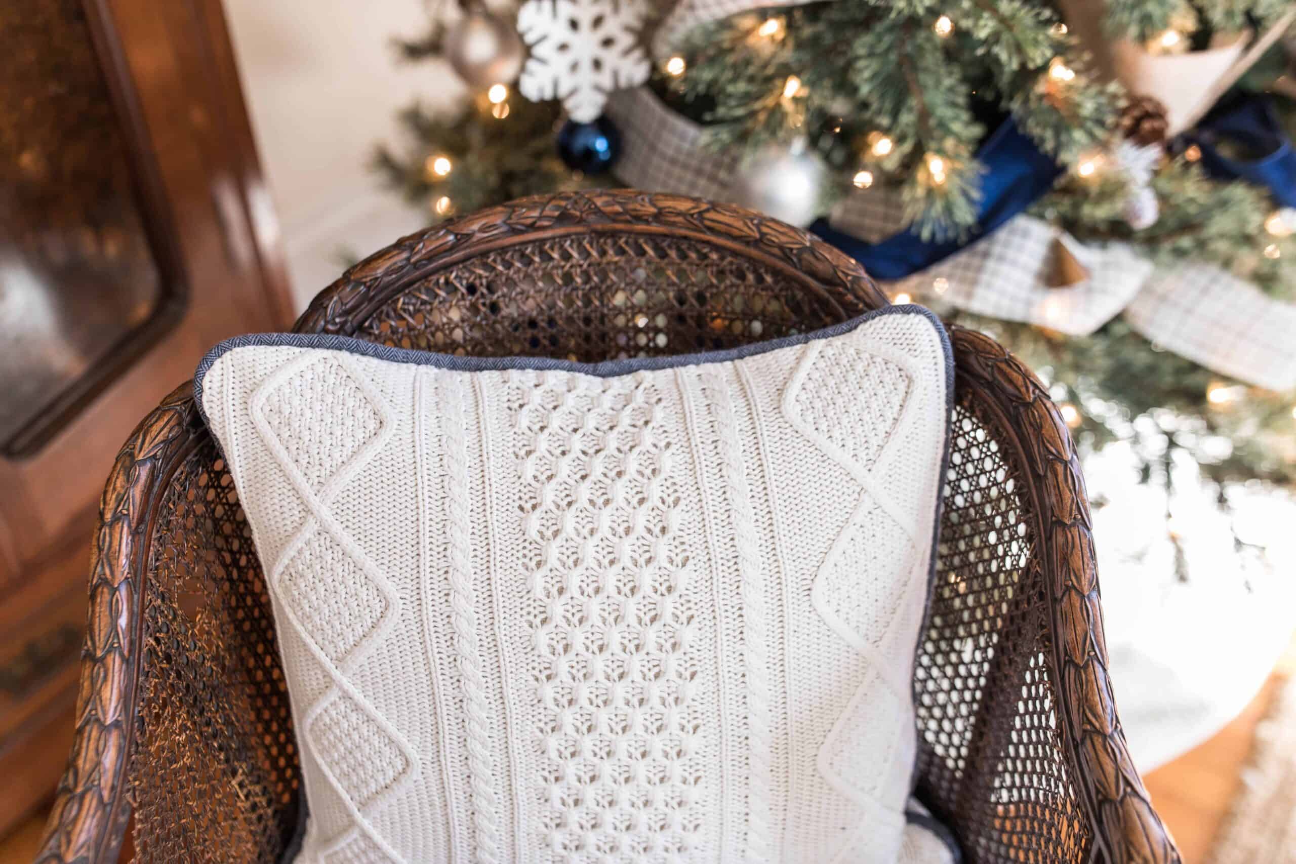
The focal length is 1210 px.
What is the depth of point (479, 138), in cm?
123.8
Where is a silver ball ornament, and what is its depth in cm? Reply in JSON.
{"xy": [781, 183], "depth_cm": 102.9}
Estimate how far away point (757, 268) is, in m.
0.88
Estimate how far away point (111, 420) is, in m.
1.36
